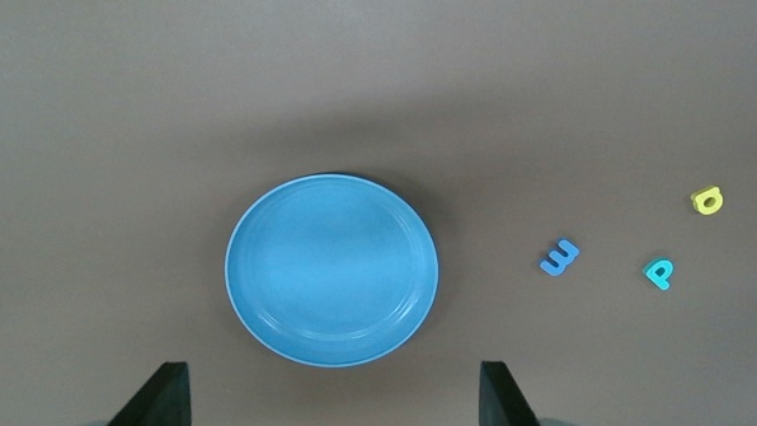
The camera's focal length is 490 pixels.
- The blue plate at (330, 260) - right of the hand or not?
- No.
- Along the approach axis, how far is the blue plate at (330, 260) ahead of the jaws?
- 31 cm.
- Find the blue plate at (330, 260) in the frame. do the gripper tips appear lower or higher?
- Lower.
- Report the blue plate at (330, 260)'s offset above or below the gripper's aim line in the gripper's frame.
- 4 cm down.
